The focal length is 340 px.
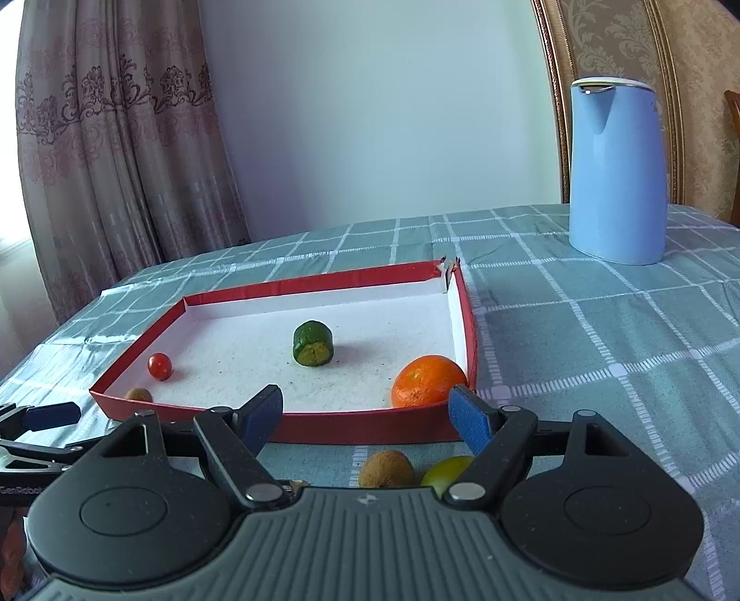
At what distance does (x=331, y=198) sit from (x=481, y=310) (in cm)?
102.6

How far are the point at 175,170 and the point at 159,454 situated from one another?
1.365 metres

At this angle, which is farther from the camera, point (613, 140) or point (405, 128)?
point (405, 128)

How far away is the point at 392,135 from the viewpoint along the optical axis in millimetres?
1028

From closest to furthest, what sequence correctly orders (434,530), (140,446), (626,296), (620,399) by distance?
(434,530), (140,446), (620,399), (626,296)

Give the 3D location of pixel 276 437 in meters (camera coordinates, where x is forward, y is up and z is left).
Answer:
(0.206, -0.082, 0.057)

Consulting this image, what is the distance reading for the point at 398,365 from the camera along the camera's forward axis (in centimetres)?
26.0

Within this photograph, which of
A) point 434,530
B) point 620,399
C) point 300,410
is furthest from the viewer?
point 300,410

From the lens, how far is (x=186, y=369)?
0.306m

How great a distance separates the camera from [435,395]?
18.1 centimetres

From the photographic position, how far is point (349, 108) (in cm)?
102.9

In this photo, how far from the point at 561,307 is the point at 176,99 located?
1404mm

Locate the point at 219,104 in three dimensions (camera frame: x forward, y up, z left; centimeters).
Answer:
(116.5, 84.6, 60.6)

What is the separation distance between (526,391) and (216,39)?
158.9cm

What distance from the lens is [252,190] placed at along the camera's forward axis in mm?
1325

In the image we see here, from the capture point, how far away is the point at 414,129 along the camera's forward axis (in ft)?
3.251

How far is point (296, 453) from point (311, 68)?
4.027 feet

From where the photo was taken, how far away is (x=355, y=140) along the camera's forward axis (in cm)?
108.2

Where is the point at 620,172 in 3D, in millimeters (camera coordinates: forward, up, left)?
(303, 160, -300)

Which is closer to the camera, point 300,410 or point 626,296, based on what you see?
point 300,410

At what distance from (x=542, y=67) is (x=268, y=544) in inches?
44.85

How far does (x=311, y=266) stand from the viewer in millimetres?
493

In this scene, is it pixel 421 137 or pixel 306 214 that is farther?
pixel 306 214
